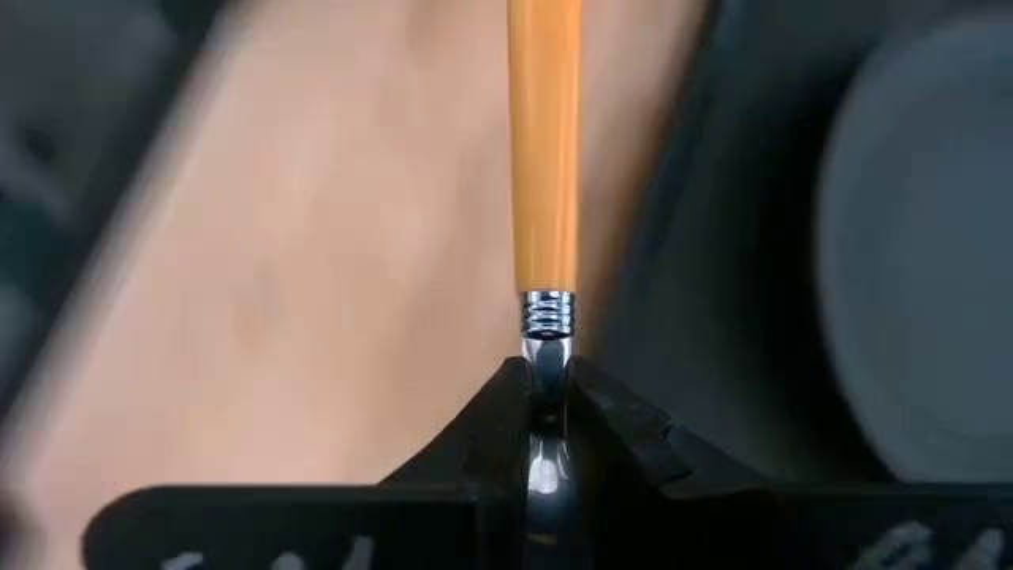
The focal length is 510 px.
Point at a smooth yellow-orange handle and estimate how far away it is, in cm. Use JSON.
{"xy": [535, 263], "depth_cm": 10.2}
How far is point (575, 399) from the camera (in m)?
0.095
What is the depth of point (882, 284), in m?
0.229
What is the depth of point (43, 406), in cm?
17.8
